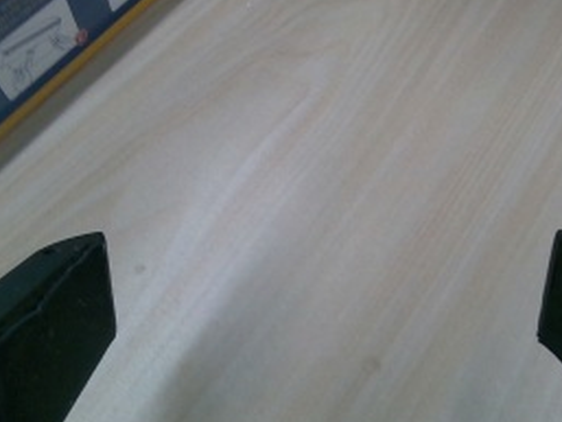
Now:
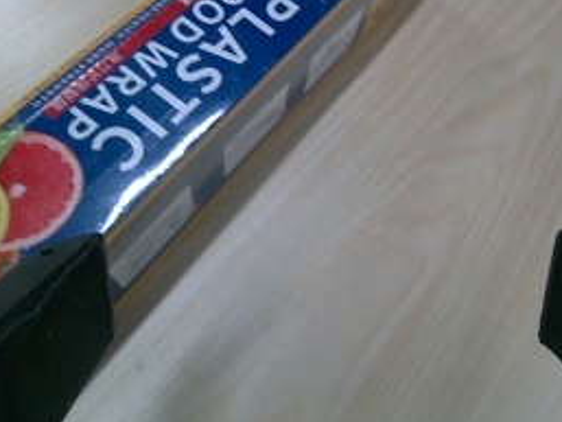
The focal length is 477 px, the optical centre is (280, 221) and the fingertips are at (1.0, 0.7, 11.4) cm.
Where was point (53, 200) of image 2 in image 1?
out of view
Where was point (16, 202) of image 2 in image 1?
out of view
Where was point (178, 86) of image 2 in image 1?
out of view
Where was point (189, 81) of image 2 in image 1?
out of view
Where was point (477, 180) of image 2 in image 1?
[363, 20]
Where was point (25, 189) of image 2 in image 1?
out of view
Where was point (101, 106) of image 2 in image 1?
out of view
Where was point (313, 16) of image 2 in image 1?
out of view
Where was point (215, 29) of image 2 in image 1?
out of view
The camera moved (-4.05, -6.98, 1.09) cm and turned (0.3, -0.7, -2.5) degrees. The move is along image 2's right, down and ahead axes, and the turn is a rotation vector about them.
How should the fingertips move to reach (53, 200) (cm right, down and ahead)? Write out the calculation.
In image 1: out of view, so can't triangulate
Estimated depth ≈ 12.7 cm
Right of the camera = (x - centre x) × depth / focal length = (53 - 280) × 12.7 / 477 = -6.0 cm
Down from the camera = (y - centre y) × depth / focal length = (200 - 221) × 12.7 / 477 = -0.6 cm
From the fingertips = (right, down, depth) - fingertips = (-6.0, -0.6, 12.7) - (1.0, 0.7, 11.4) = (-7.0, -1.3, 1.3) cm
Would the fingertips close on that exact spot? no
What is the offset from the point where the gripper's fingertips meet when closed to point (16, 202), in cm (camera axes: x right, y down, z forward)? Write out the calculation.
In image 1: out of view, so can't triangulate
Estimated depth ≈ 12.5 cm
Right of the camera = (x - centre x) × depth / focal length = (16 - 280) × 12.5 / 477 = -6.9 cm
Down from the camera = (y - centre y) × depth / focal length = (202 - 221) × 12.5 / 477 = -0.5 cm
From the fingertips = (right, down, depth) - fingertips = (-6.9, -0.5, 12.5) - (1.0, 0.7, 11.4) = (-7.9, -1.2, 1.1) cm
Would the fingertips close on that exact spot? no
